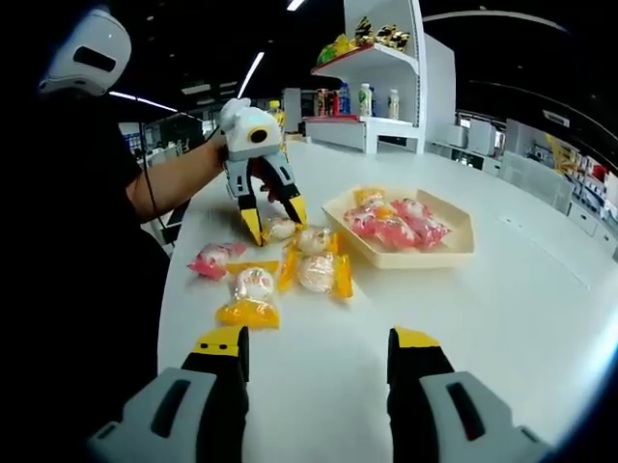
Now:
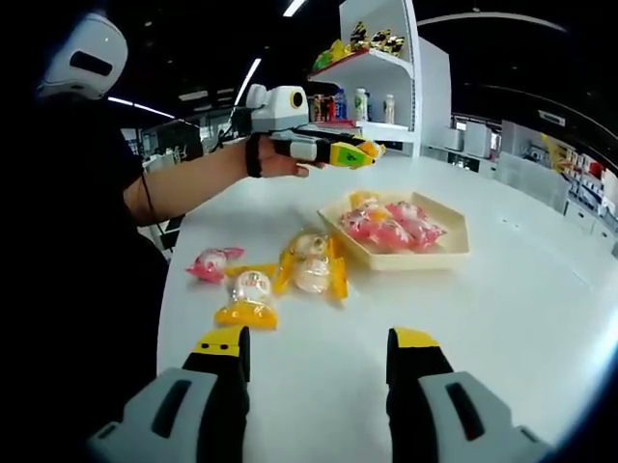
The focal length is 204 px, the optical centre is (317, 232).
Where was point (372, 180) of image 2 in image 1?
[375, 176]
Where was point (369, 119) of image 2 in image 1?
[373, 114]
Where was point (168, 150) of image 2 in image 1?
[171, 144]
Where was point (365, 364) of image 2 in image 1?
[367, 363]
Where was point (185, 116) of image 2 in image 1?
[188, 109]
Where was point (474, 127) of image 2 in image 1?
[478, 125]
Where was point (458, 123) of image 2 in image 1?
[462, 120]
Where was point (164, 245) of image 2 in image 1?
[166, 239]
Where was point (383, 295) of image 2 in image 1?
[387, 294]
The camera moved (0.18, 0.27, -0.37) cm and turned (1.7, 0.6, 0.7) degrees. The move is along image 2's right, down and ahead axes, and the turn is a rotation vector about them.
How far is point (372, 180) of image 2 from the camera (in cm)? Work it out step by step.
Same point in image 1: (375, 176)
Lens distortion: small
Corrected for the turn = (375, 176) rotated by (-1.7, -0.6, -0.7) degrees = (372, 182)
Disparity in y = 182 - 180 = 2 px, too small to triangulate
Depth by eye ≈ 51.1 cm
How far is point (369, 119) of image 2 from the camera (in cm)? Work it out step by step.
Same point in image 1: (373, 114)
Lens distortion: too large to triangulate
Depth by eye ≈ 99.8 cm
